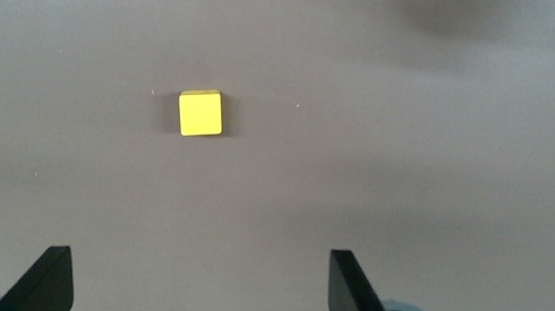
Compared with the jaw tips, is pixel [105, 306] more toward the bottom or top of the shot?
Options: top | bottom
bottom

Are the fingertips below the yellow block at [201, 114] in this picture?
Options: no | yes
yes

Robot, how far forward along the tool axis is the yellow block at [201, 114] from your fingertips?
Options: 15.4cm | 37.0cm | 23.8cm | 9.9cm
37.0cm

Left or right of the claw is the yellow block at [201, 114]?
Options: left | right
left

